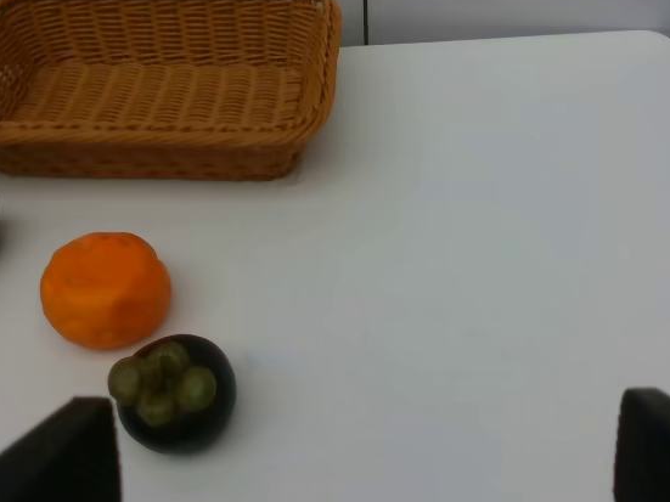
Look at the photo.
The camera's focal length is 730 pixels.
Prompt: Looking at this photo, what's the depth of the orange @ [106, 292] in mm?
Response: Around 425 mm.

Prompt: Looking at this photo, what's the depth of the spot at [404, 429] in mm?
Response: Around 408 mm.

Prompt: Looking at this photo, what's the depth of the mangosteen @ [176, 394] in mm?
Response: Around 376 mm.

Prompt: Looking at this photo, what's the depth of the spot at [600, 71] in mm?
Response: Around 625 mm.

Prompt: Looking at this photo, what's the depth of the spot at [534, 58] in mm?
Response: Around 643 mm.

